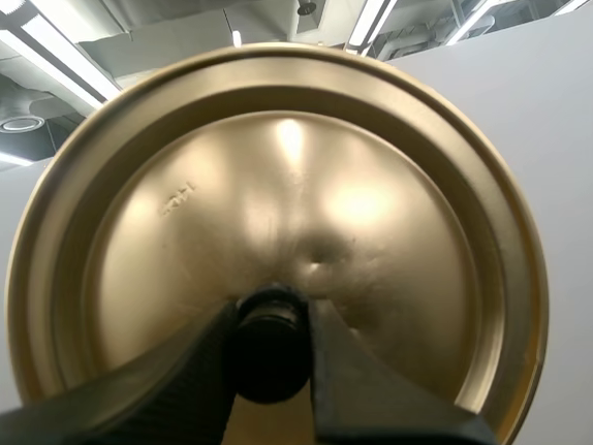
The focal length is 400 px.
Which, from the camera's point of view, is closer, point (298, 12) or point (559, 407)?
point (559, 407)

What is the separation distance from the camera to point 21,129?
6.271 ft

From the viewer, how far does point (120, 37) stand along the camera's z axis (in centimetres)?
162.2

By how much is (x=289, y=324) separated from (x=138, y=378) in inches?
1.70

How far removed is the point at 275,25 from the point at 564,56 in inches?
63.85

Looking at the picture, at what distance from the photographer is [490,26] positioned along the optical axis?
2.139 metres

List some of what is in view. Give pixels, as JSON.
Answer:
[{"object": "golden lid", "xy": [278, 218]}]

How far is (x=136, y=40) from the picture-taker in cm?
166.8

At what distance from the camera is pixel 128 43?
5.514 feet

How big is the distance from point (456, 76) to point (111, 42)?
1.678 metres

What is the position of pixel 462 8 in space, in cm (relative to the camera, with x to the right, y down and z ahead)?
(84.3, -109.0, 196.9)

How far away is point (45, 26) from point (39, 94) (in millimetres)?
664

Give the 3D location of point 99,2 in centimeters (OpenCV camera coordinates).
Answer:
(-66.4, -74.5, 136.8)

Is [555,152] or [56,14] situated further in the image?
[56,14]

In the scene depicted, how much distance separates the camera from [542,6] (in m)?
2.167

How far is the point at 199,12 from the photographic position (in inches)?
59.85

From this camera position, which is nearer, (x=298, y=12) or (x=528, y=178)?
(x=528, y=178)

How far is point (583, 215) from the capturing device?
15.22 inches
